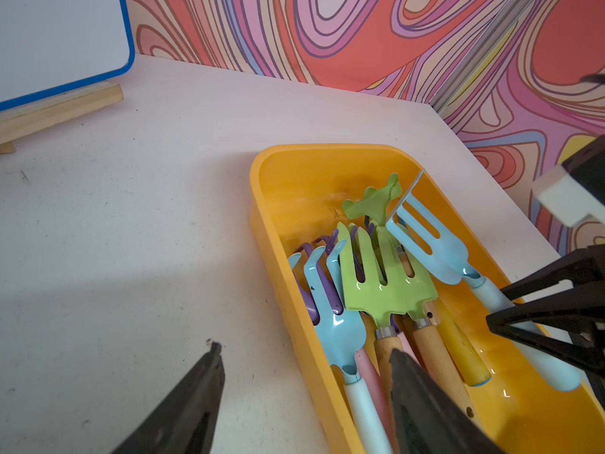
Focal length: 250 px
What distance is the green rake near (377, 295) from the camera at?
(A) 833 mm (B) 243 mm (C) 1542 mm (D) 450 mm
(B) 243 mm
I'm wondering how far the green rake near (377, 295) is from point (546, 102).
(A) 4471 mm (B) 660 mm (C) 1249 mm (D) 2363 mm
(B) 660 mm
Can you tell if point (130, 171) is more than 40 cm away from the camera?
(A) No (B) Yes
(A) No
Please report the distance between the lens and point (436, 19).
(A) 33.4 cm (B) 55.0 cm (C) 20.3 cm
(B) 55.0 cm
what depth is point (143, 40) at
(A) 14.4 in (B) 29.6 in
(A) 14.4 in
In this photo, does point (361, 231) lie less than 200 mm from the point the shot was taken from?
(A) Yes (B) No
(B) No
